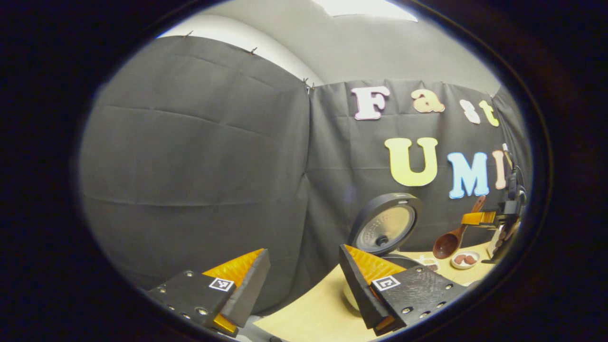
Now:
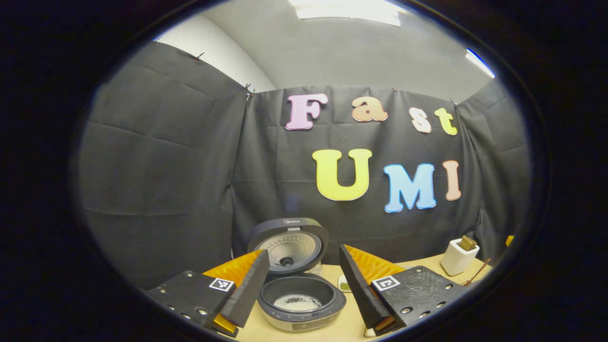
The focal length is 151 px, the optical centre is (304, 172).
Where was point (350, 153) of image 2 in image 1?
[419, 141]
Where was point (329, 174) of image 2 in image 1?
[402, 160]
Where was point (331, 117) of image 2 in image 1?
[396, 108]
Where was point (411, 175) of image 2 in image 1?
[470, 163]
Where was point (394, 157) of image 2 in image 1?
[455, 146]
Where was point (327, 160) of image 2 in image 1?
[398, 148]
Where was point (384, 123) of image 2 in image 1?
[443, 114]
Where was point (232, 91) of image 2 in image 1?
[294, 84]
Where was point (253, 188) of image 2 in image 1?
[330, 175]
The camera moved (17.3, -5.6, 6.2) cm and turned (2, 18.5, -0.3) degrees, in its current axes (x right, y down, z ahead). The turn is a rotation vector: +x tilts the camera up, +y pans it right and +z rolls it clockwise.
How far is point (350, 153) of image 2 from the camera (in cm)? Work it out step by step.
In image 1: (419, 141)
Lens distortion: too large to triangulate
Depth by eye ≈ 84.9 cm
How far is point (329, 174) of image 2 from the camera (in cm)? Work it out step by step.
In image 1: (402, 160)
Lens distortion: too large to triangulate
Depth by eye ≈ 84.4 cm
